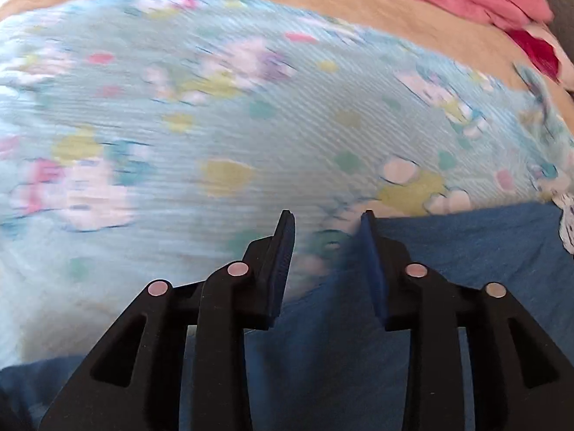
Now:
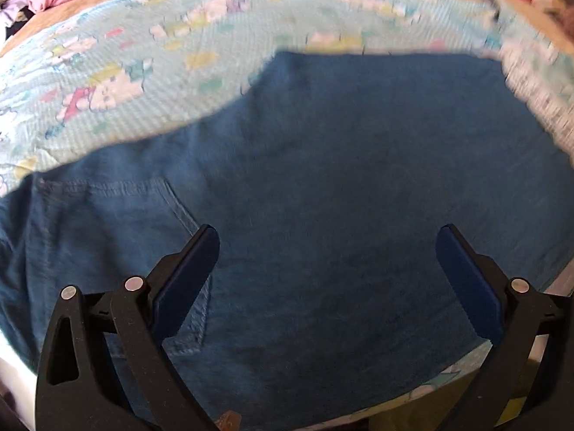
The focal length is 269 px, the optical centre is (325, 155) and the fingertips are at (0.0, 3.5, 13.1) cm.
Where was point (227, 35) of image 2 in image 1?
[264, 130]
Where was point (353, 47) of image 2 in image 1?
[436, 194]
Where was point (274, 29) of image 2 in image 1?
[333, 137]
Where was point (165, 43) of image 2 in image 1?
[166, 112]
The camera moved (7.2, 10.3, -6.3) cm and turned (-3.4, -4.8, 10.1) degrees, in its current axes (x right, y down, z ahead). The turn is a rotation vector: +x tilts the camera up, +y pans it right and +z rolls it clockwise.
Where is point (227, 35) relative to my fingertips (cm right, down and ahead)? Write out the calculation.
Match in image 1: (264, 130)
Lens distortion: too large to triangulate
Estimated depth ≈ 25.0 cm
Right of the camera ≈ -10.4 cm
Down from the camera ≈ -12.6 cm
Offset = (right, down, depth) − fingertips = (-10.4, -12.6, 25.0) − (0.0, 3.5, 13.1) = (-10.4, -16.1, 11.9) cm
Between the fingers? no
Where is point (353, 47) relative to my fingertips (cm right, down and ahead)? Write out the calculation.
Match in image 1: (436, 194)
Lens distortion: small
Without the rotation = (436, 194) rotated by (3.4, 4.8, -10.1) degrees = (467, 156)
Shift in x = 467 − 353 = 114 px
Pixels from centre = 467 − 325 = 142 px
Depth = (focal length × move right − pixels from centre × move ahead) ÷ shift = (269 × 7.2 − 142 × (-6.3)) ÷ 114 = (1936.8 − (-894.6)) ÷ 114 = 2831.4 ÷ 114 = 24.8 cm
Right of the camera ≈ 2.8 cm
Down from the camera ≈ -10.6 cm
Offset = (right, down, depth) − fingertips = (2.8, -10.6, 24.8) − (0.0, 3.5, 13.1) = (2.8, -14.1, 11.7) cm
Between the fingers? no
